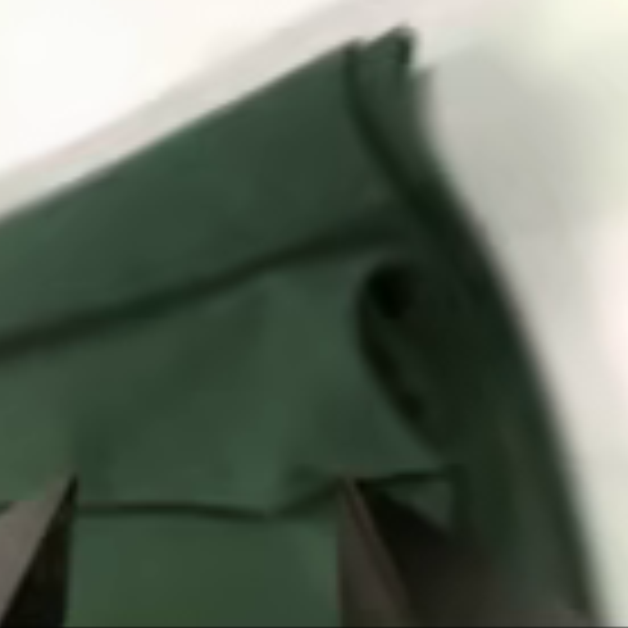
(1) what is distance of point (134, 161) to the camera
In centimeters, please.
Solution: About 24.1 cm
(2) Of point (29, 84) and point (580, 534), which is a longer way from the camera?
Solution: Point (29, 84)
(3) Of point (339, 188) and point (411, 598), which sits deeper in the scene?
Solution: Point (339, 188)
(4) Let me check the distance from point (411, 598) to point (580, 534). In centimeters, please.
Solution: About 6.7 cm
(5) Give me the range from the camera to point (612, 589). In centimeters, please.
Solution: About 20.8 cm
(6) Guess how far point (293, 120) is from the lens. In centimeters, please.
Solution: About 21.4 cm
